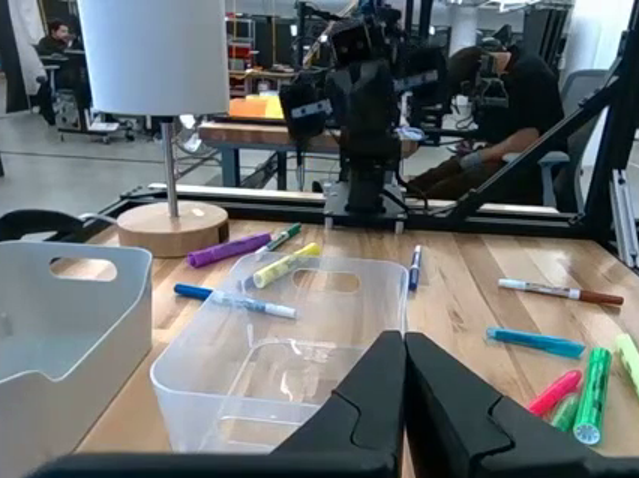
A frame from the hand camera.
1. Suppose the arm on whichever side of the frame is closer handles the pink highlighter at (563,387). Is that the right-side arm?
yes
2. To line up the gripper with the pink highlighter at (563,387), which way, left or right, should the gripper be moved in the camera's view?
right
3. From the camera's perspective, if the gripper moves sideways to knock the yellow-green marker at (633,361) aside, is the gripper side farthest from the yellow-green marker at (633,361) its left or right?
left
